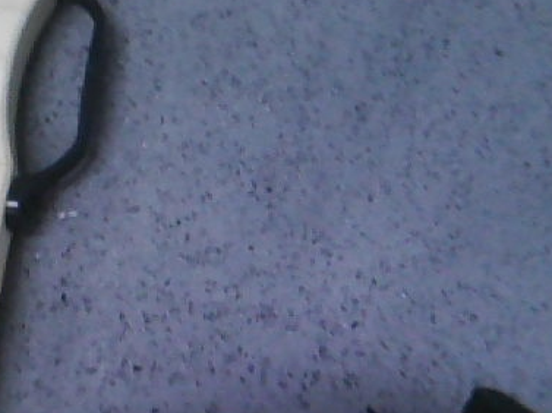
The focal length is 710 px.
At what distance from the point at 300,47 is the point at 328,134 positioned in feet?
0.12

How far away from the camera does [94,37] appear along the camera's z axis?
0.25 m

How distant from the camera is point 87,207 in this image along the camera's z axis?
9.03 inches

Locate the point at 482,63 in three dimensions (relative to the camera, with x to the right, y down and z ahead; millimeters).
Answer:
(77, -53, 280)

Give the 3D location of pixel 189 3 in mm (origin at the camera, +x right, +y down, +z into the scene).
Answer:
(-33, -76, 274)

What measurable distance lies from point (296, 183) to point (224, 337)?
60 millimetres

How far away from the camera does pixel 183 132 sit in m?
0.25

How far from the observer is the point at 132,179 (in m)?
0.24

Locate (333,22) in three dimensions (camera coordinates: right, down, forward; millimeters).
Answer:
(21, -69, 279)

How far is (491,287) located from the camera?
0.782ft

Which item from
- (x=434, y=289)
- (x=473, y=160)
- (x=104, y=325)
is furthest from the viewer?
(x=473, y=160)

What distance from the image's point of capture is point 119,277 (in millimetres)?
220

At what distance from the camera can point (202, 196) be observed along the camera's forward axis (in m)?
0.24

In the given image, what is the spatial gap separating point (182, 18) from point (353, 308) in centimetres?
12.5

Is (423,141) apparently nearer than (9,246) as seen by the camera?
No

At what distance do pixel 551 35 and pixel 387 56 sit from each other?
6.7 cm

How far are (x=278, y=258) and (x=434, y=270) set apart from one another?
0.168 ft

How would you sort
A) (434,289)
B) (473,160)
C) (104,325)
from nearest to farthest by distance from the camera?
1. (104,325)
2. (434,289)
3. (473,160)

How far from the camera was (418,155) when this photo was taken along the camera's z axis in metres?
0.26

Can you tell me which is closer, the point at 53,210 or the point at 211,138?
the point at 53,210

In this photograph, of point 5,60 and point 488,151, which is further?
point 488,151

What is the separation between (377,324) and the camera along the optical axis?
0.742ft

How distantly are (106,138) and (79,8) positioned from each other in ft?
0.18
